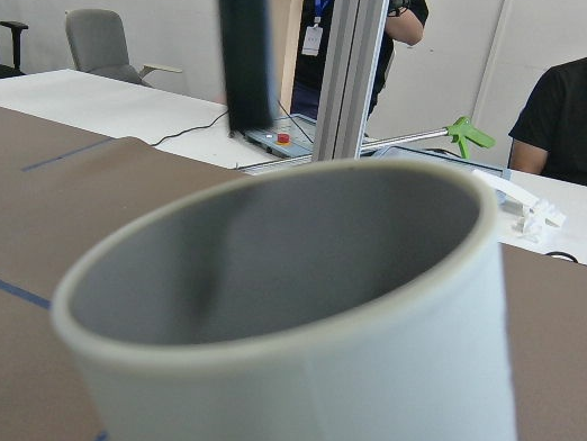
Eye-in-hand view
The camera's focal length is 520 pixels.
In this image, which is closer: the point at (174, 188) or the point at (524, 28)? the point at (174, 188)
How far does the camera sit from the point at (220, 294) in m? 0.133 m
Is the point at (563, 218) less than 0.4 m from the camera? no
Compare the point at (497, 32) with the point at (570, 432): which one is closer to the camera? the point at (570, 432)
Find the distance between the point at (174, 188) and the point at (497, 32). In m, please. 1.999 m
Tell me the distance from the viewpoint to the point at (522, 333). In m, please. 0.520 m
